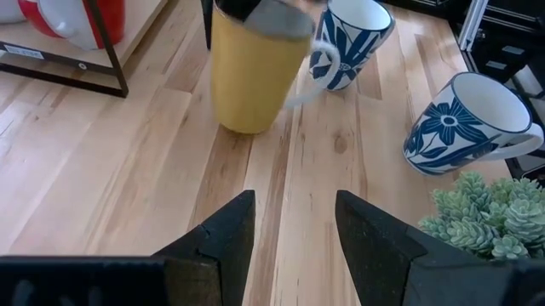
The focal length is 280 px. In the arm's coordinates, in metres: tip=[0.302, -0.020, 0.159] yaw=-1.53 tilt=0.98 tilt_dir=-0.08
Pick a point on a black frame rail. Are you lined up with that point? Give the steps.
Black frame rail: pixel (114, 70)
Going straight down, the gripper lands at: (253, 285)
Error right in the picture ≈ -0.167 m
Error up in the picture ≈ 0.199 m
Picture right, in the arm's axes = (cos(yaw), sin(yaw)) = (cos(-1.53), sin(-1.53)) = (0.041, -0.999)
Picture up, in the arm's axes = (-sin(yaw), cos(yaw)) = (0.999, 0.041)
Move = error right × picture right + error up × picture up = -0.167 × (0.041, -0.999) + 0.199 × (0.999, 0.041) = (0.192, 0.175) m
Goal = tip + move = (0.302, -0.020) + (0.192, 0.175) = (0.494, 0.155) m
Distance to move = √(0.192² + 0.175²) = 0.260 m
Lined up (within 0.02 m)? 0.260 ≥ 0.02, so no
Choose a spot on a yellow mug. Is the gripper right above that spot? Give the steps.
Yellow mug: pixel (261, 46)
Going straight down, the gripper lands at: (253, 285)
Error right in the picture ≈ -0.015 m, after correcting for the viewing angle (in raw pixels, the point is right of the landing spot)
Error up in the picture ≈ 0.156 m
Picture right, in the arm's axes = (cos(yaw), sin(yaw)) = (cos(-1.53), sin(-1.53)) = (0.041, -0.999)
Picture up, in the arm's axes = (-sin(yaw), cos(yaw)) = (0.999, 0.041)
Move = error right × picture right + error up × picture up = -0.015 × (0.041, -0.999) + 0.156 × (0.999, 0.041) = (0.155, 0.021) m
Goal = tip + move = (0.302, -0.020) + (0.155, 0.021) = (0.457, 0.001) m
Distance to move = √(0.155² + 0.021²) = 0.156 m
Lined up (within 0.02 m)? 0.156 ≥ 0.02, so no
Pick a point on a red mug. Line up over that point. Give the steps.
Red mug: pixel (60, 17)
Going straight down, the gripper lands at: (253, 285)
Error right in the picture ≈ -0.195 m
Error up in the picture ≈ 0.194 m
Picture right, in the arm's axes = (cos(yaw), sin(yaw)) = (cos(-1.53), sin(-1.53)) = (0.041, -0.999)
Picture up, in the arm's axes = (-sin(yaw), cos(yaw)) = (0.999, 0.041)
Move = error right × picture right + error up × picture up = -0.195 × (0.041, -0.999) + 0.194 × (0.999, 0.041) = (0.186, 0.203) m
Goal = tip + move = (0.302, -0.020) + (0.186, 0.203) = (0.488, 0.183) m
Distance to move = √(0.186² + 0.203²) = 0.275 m
Already lined up (within 0.02 m)? 0.275 ≥ 0.02, so no
